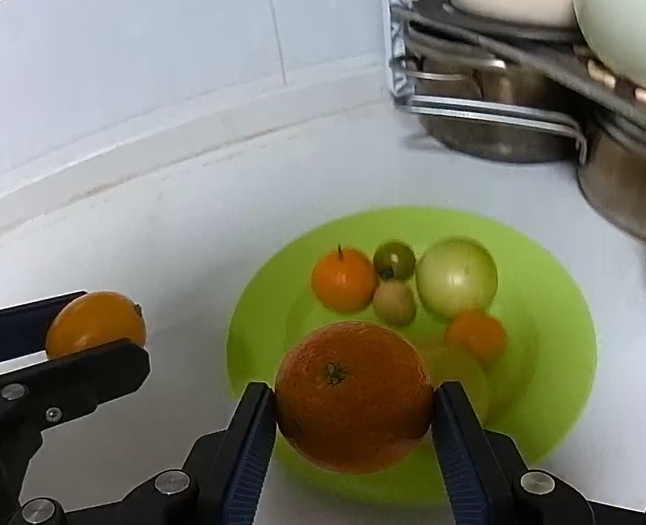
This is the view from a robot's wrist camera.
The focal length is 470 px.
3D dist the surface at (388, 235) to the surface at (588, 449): 20.0cm
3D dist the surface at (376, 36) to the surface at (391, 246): 32.4cm
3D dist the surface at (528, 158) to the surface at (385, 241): 18.4cm
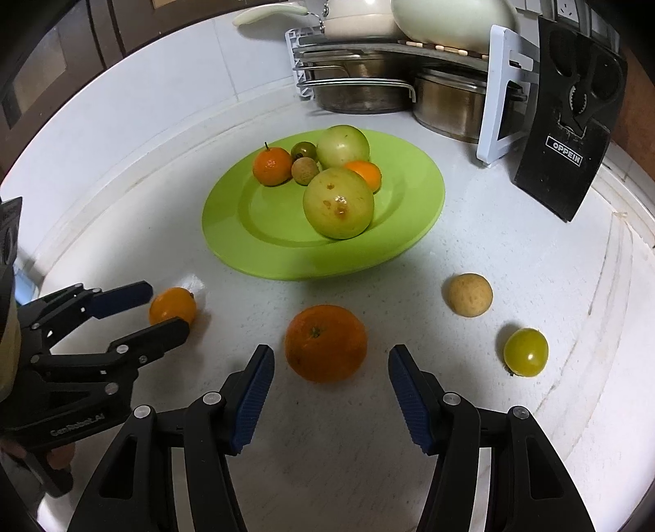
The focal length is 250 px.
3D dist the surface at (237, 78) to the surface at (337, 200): 42.8cm
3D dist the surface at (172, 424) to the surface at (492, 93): 30.9cm
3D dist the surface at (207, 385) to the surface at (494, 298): 19.8cm
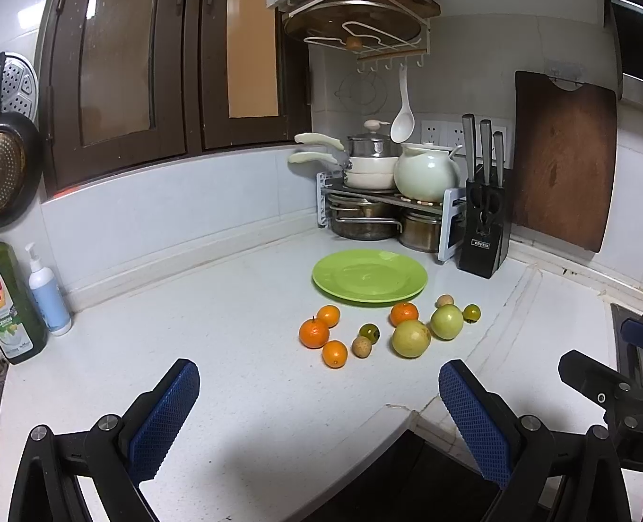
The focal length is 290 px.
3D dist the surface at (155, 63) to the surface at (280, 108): 39.6cm
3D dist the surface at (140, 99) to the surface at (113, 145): 12.8cm
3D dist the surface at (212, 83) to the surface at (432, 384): 78.8cm
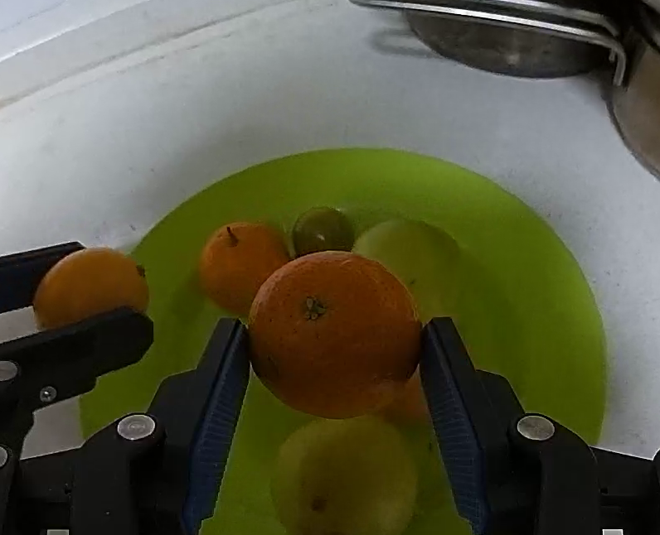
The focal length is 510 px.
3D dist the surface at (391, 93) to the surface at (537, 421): 27.5cm
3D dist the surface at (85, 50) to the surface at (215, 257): 29.2cm
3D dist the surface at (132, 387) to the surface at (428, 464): 12.5cm
